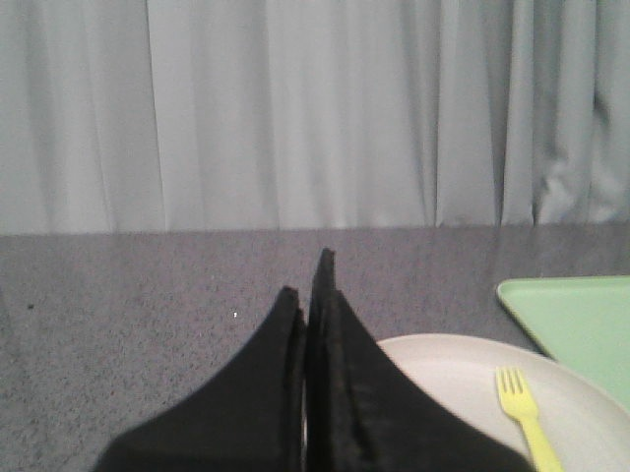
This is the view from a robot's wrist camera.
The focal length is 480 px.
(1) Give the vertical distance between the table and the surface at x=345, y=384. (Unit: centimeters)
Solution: 22.1
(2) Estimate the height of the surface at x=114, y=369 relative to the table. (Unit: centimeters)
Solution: 0.0
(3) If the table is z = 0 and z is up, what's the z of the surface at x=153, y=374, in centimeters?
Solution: 0.0
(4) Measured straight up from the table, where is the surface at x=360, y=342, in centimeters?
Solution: 21.9
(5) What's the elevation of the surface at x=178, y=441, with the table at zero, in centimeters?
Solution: 22.8
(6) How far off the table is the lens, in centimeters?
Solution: 27.1
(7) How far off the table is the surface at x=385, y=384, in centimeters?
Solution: 22.1
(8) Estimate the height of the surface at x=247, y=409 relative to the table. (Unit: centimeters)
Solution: 22.5
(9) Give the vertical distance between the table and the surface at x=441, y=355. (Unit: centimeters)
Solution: 2.1
